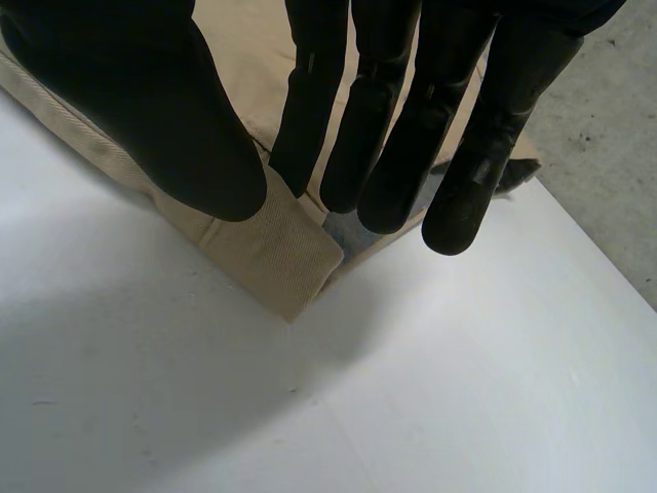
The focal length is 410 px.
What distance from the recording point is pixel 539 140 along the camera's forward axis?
0.569 meters

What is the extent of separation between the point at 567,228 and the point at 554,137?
0.137 metres

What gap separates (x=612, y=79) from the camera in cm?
50.6

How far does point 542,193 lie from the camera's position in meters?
0.544

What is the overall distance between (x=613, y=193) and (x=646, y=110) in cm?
10.4

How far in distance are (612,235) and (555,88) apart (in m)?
0.211

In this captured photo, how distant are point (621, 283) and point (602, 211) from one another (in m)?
0.100

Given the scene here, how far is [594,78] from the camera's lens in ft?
1.697

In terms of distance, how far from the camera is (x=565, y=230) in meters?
0.500

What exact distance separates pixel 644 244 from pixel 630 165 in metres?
0.102

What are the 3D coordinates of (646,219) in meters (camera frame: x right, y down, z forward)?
(0.404, -0.030, 0.503)

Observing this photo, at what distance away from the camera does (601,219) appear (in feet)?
1.748

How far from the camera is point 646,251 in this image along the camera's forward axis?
1.663 feet

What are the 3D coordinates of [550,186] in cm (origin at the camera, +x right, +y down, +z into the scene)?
(31.8, -8.0, 56.6)

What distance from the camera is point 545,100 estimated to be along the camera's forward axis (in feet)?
1.824

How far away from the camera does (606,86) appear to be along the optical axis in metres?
0.511

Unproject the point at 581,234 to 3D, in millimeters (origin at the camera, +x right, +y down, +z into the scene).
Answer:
(337, -11, 527)
